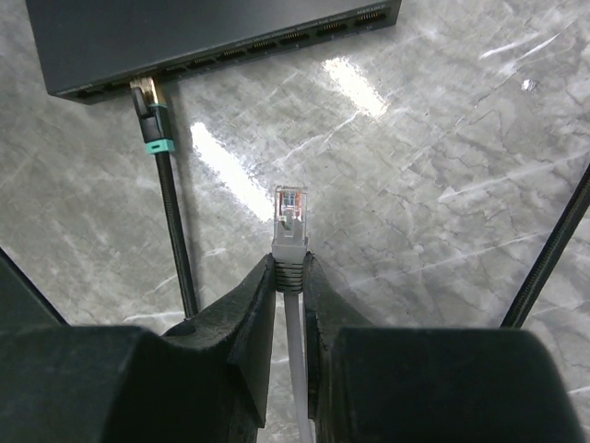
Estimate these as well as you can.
Depth ordering question: pixel [99, 19] in front of pixel [536, 418] relative to the camera? (yes/no) No
How far is pixel [536, 418] from pixel [449, 269] (inches)? roughly 5.8 in
i need the depth for pixel [117, 71]
In inches, please. Maybe 6.2 in.
Let me know the depth of pixel [494, 102]. In inches, please. Somewhere near 6.2 in.
How far apart are pixel [494, 102] and pixel [99, 19] in real space, point to point (inches)? Estimated: 6.9 in.
What is the distance between the camera and pixel [449, 269] (inches)? 6.6 in, roughly.
Please report the distance between the lens and pixel [487, 102]. In inches, please. Approximately 6.2 in.
How far is pixel [182, 61] to pixel [117, 71] (inches)? Roughly 1.2 in in a straight line.
